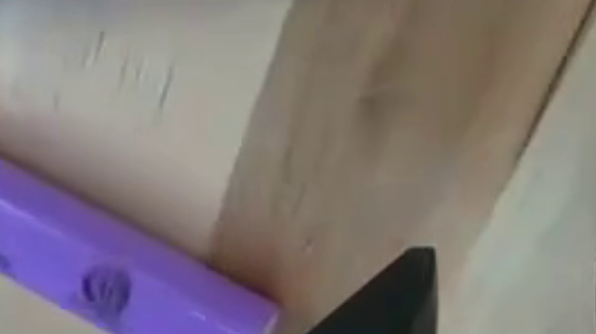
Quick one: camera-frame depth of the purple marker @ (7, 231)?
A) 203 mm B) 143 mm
B
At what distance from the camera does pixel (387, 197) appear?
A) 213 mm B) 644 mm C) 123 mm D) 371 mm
C
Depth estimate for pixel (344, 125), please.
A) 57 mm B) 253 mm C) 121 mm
C
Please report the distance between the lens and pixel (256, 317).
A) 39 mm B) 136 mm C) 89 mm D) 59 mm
B
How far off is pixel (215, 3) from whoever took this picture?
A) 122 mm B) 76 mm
A
